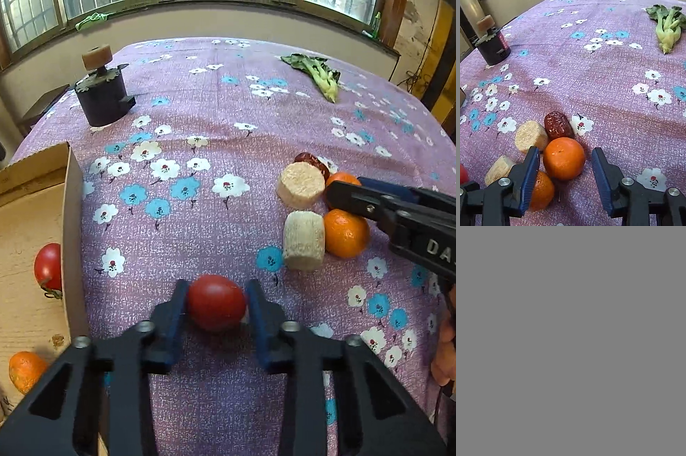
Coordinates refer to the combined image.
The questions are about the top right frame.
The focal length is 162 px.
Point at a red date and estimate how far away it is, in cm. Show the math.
Pixel: (557, 125)
Endpoints: (544, 126), (570, 124)
Size in the image = sqrt((570 - 544)^2 + (126 - 124)^2) = 26 px
Real size ≈ 2.3 cm
Depth = focal length * real size / size in the image = 162 * 2.3 / 26 = 14.3 cm
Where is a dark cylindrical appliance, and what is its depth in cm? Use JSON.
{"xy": [493, 44], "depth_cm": 26.0}
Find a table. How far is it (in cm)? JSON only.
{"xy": [639, 92], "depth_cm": 16.0}
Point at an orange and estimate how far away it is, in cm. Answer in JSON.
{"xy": [564, 158], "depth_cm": 11.3}
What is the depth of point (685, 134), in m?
0.116
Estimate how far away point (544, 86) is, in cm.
18.9
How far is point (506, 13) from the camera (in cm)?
151.0
